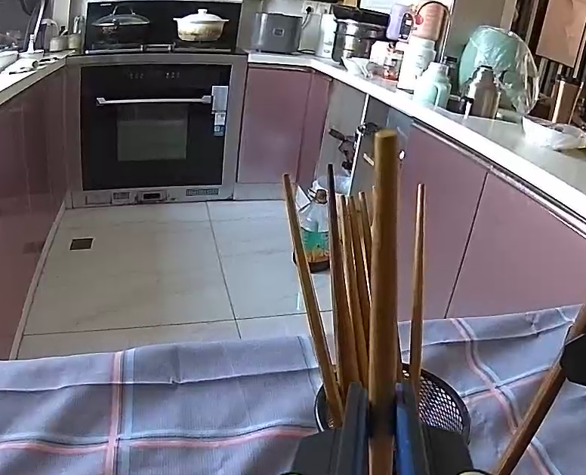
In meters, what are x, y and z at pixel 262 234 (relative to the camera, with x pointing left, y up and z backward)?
(0.144, 0.014, -2.187)

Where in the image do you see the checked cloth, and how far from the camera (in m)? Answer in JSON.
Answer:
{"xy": [20, 452], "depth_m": 0.272}

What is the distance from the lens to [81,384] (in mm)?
338

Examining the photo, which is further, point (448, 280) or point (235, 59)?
point (235, 59)

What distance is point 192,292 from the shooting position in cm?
173.0

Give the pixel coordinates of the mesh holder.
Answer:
[446, 396]

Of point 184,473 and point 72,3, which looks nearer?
point 184,473

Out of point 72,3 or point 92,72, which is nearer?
point 92,72

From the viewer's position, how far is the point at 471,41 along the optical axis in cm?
159.1

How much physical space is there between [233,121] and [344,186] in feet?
2.373

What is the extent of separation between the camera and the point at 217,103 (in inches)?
87.53

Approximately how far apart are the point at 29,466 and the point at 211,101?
2.123 meters

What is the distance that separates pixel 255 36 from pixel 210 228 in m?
1.005

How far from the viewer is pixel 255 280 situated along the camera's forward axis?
1850 mm

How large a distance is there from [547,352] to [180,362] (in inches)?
14.38

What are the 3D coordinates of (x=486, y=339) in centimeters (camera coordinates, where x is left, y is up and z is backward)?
(-19.7, -10.5, -44.0)

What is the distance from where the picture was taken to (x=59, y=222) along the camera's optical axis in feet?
6.922

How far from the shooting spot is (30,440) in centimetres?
28.3

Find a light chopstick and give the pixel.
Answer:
(383, 271)

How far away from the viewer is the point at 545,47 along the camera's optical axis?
10.132 feet
